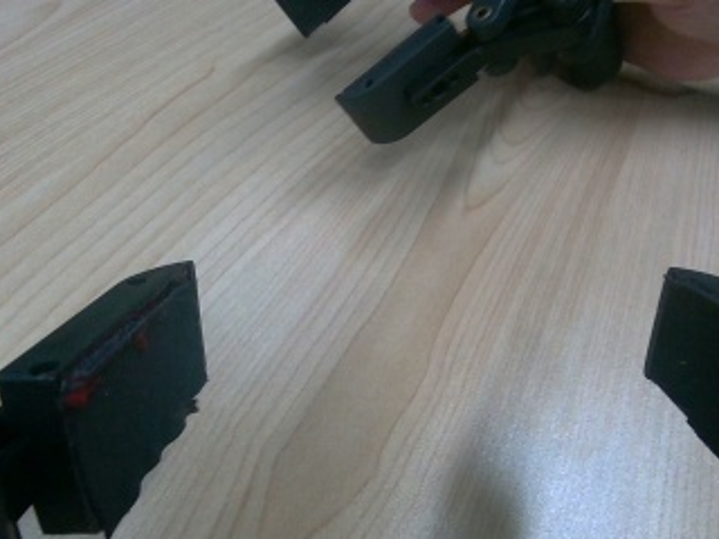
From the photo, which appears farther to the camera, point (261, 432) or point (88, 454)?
point (261, 432)

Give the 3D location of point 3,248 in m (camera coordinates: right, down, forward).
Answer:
(-0.109, -0.007, 0.153)

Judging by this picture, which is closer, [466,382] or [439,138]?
[466,382]

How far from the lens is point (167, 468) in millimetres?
117

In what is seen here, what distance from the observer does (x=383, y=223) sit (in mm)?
171

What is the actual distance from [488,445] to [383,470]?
0.093 feet

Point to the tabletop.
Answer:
[432,405]

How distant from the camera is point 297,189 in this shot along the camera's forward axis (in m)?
0.18

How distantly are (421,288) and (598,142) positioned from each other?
0.12 meters

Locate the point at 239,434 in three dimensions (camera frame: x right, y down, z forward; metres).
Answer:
(-0.030, 0.041, 0.123)

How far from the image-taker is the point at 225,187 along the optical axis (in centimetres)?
17.5

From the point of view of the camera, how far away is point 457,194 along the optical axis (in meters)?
0.18

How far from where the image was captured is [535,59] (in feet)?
0.81

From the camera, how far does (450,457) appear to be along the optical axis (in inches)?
4.84

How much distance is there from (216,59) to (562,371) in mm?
196

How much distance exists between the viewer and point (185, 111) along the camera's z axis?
0.656 ft

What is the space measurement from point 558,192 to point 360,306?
0.10m

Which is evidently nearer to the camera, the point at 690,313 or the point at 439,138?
the point at 690,313
